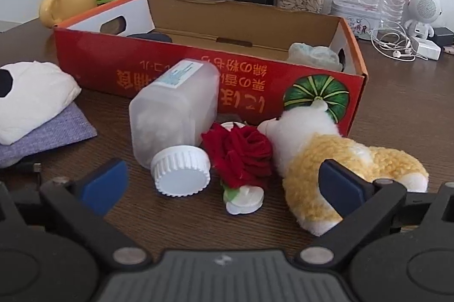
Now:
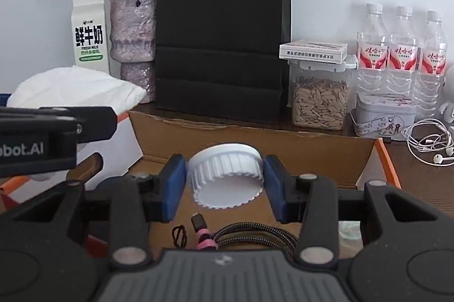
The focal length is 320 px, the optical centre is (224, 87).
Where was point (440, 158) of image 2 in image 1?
[399, 54]
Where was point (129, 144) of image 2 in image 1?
[145, 16]
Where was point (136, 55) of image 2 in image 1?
out of view
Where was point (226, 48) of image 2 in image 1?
out of view
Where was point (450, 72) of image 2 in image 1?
out of view
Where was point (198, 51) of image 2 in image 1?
out of view
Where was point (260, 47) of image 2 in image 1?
out of view
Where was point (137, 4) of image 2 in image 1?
out of view
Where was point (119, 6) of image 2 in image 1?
out of view
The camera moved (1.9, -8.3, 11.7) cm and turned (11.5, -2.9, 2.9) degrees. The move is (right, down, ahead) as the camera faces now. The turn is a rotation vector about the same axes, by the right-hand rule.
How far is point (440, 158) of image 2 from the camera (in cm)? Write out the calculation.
In image 1: (399, 54)
Lens distortion: too large to triangulate
Depth by eye ≈ 39.4 cm
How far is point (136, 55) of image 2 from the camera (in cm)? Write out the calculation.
In image 1: out of view, so can't triangulate
Depth by eye ≈ 63.8 cm
